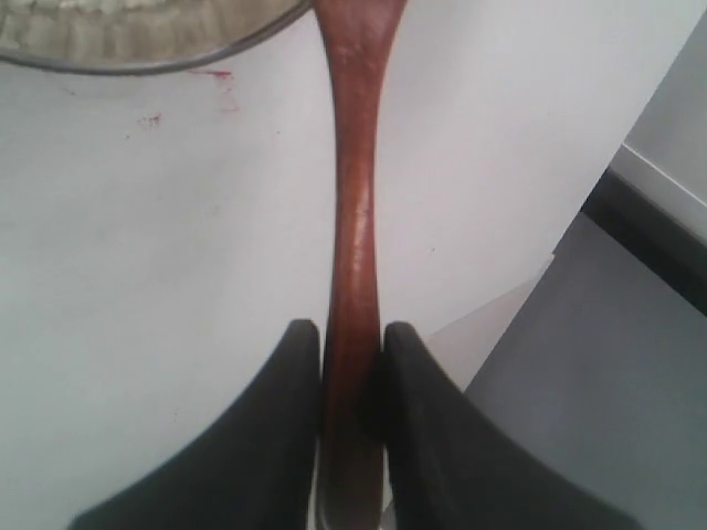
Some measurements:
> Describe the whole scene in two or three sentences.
Two dark gripper fingers come up from the bottom edge and hold a slender, shiny reddish-brown item that widens toward the top. Behind it is a pale surface with a few small red marks, and part of a round object with a metallic rim shows in the upper left. A plain grey area lies beyond the surface on the right.
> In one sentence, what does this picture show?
A dark gripper is closed around a long, glossy reddish-brown utensil above a whitish surface, with part of a round metal-rimmed object at the top left.
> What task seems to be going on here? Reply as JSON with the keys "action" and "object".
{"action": "holding or moving", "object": "long reddish-brown utensil"}
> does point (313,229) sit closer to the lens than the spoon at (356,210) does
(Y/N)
N.
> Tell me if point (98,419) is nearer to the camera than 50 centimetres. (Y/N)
Y.
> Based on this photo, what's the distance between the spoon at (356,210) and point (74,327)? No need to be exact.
22 centimetres.
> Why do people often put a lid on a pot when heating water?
A lid traps heat and steam, so the water boils sooner.
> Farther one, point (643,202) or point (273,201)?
Point (643,202).
